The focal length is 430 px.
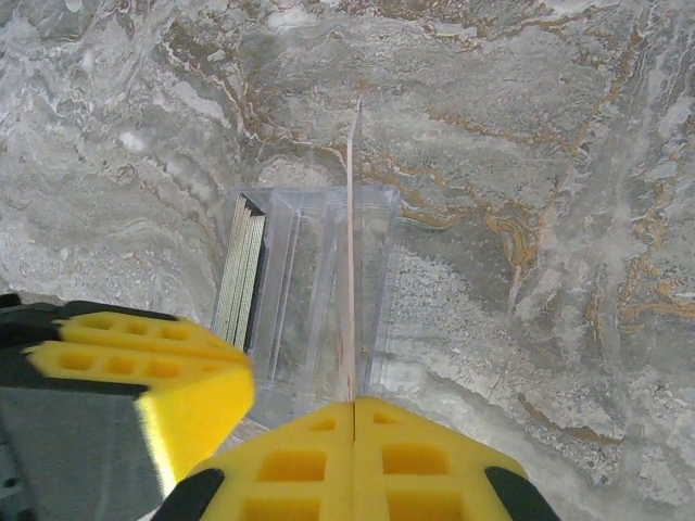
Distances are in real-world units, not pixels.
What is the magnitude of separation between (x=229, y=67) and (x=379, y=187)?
149 mm

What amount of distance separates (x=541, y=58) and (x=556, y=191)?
6.5 centimetres

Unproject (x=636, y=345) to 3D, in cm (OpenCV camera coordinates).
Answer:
(11.5, 3.4, 16.7)

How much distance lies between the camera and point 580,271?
0.18 meters

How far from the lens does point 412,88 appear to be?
225 millimetres

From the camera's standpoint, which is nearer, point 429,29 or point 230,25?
point 429,29

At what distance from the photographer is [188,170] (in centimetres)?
29.6

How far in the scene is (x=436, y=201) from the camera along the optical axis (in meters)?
0.21

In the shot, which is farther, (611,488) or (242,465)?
(611,488)

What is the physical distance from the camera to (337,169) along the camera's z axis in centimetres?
24.0

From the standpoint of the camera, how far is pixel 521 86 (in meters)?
0.20

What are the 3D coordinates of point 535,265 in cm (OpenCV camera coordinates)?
(8.3, 0.2, 18.7)

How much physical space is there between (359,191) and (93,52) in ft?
1.00

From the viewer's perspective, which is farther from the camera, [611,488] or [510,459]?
[611,488]

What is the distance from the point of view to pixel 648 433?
162 millimetres

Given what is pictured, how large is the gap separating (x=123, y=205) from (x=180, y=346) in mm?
228

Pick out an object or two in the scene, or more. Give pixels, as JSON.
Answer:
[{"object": "clear box", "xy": [315, 271]}]

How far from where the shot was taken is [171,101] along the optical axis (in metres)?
0.31
